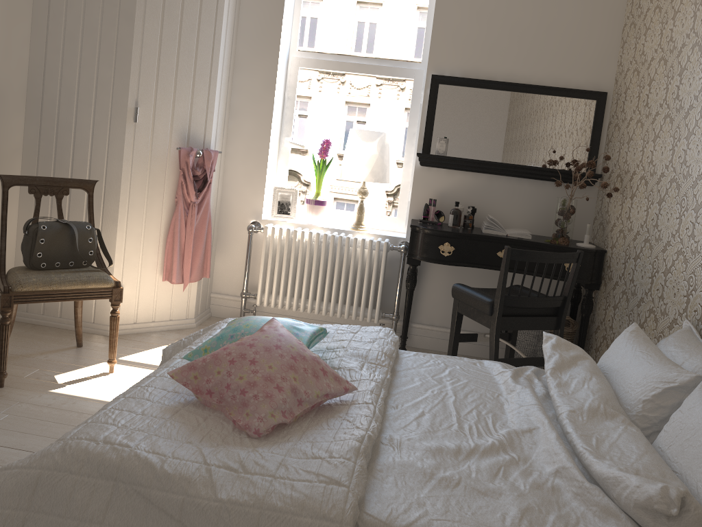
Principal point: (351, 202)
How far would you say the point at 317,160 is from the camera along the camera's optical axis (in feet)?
13.6

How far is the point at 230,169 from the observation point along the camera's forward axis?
13.0 feet

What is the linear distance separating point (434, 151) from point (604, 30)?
124cm

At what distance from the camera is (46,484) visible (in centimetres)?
126

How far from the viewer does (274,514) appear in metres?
1.18

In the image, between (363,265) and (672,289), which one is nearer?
(672,289)

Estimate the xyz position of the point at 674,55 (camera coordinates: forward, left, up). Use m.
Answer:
(2.77, -1.48, 0.67)

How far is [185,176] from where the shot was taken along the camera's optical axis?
3557mm

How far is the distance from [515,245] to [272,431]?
89.3 inches

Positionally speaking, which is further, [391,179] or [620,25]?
[391,179]

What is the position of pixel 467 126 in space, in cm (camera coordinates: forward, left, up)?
(377, -72, 47)

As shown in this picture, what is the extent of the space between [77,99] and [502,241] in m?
2.52

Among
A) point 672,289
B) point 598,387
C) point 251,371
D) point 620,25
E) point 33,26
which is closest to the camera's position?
point 251,371

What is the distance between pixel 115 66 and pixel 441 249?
6.83 feet

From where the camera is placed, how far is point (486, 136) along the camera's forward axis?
3756 millimetres

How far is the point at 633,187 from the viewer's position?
3.09m

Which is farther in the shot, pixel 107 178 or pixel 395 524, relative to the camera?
pixel 107 178

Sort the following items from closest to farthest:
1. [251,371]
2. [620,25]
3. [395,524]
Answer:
[395,524], [251,371], [620,25]

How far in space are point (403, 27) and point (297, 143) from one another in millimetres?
1058

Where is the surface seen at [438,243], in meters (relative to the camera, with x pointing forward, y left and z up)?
(3.42, -0.49, -0.23)

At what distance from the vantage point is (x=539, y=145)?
372cm

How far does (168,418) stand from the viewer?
4.86 feet

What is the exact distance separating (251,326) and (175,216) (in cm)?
183
